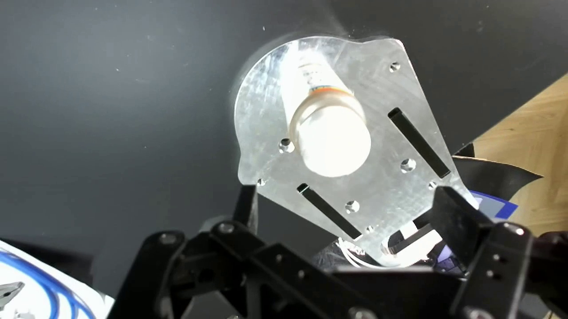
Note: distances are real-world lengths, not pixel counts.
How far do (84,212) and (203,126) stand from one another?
170mm

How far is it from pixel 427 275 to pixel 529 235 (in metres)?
0.047

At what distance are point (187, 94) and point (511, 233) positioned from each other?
263 millimetres

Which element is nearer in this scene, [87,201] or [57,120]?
[57,120]

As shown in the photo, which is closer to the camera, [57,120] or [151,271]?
[151,271]

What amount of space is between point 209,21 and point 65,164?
0.204 metres

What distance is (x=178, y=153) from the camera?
32.4cm

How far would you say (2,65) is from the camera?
0.276 metres

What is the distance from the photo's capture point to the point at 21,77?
0.282m

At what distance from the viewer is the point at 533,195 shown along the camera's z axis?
1474 millimetres

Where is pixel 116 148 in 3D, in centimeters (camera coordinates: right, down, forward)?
(-16.5, -1.2, 31.8)

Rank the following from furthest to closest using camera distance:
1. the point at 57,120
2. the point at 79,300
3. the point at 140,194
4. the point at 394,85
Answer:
the point at 79,300
the point at 140,194
the point at 57,120
the point at 394,85

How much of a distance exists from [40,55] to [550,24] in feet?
1.440

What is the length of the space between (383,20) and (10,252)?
465mm

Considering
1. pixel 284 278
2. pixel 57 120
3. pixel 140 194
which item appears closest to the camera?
pixel 284 278

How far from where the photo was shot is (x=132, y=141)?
0.315 metres

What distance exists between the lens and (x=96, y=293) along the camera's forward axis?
40.8cm

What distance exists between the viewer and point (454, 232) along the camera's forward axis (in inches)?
5.46

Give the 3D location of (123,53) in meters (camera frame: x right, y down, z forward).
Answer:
(-0.138, -0.092, 0.277)

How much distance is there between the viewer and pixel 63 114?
11.80 inches

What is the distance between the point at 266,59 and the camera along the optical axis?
0.266m

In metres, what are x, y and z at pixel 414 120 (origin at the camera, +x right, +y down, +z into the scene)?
(0.116, -0.037, 0.295)

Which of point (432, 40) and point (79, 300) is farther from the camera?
point (79, 300)
